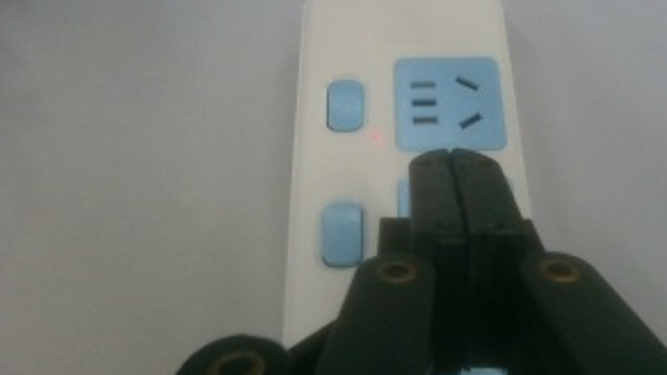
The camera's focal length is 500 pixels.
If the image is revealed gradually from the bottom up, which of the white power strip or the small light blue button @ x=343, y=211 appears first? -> the small light blue button
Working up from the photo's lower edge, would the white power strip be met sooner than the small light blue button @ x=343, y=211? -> no
